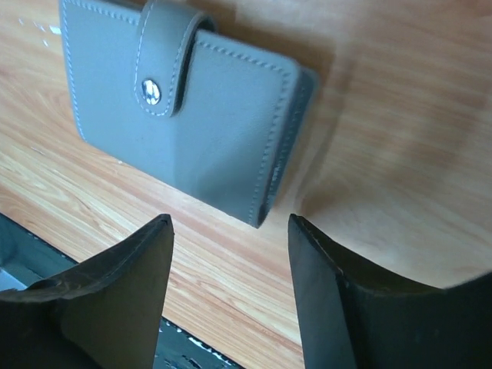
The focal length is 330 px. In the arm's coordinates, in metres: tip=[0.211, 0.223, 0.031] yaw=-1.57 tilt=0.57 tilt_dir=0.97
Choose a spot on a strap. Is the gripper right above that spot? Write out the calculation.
Strap: pixel (171, 22)
Going straight down, the gripper lands at: (238, 198)
Error right in the image ~ -0.014 m
Error up in the image ~ 0.082 m
Image right, in the arm's axes = (cos(yaw), sin(yaw)) = (cos(-1.57), sin(-1.57)) = (0.001, -1.000)
Image up, in the arm's axes = (-sin(yaw), cos(yaw)) = (1.000, 0.001)
Move = error right * image right + error up * image up = -0.014 * (0.001, -1.000) + 0.082 * (1.000, 0.001) = (0.082, 0.014) m
New position = tip + move = (0.211, 0.223) + (0.082, 0.014) = (0.293, 0.237) m
Length of the move = sqrt(0.082**2 + 0.014**2) = 0.083 m
Lined up (within 0.02 m)? 0.083 >= 0.02, so no
